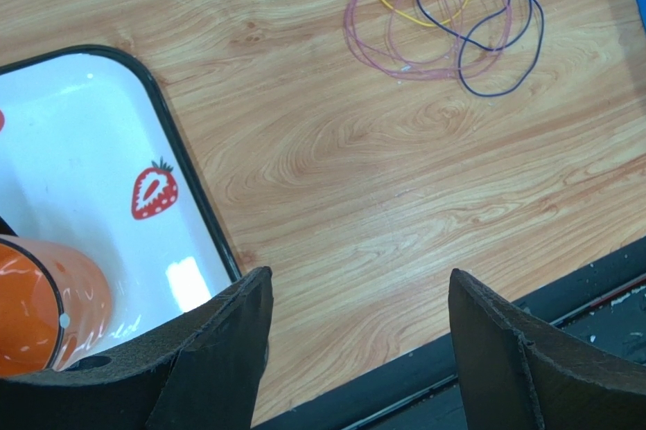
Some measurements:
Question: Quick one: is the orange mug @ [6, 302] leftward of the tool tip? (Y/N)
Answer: Y

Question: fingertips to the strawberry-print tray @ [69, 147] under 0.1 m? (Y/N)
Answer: N

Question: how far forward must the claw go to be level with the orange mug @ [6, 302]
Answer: 0.061 m

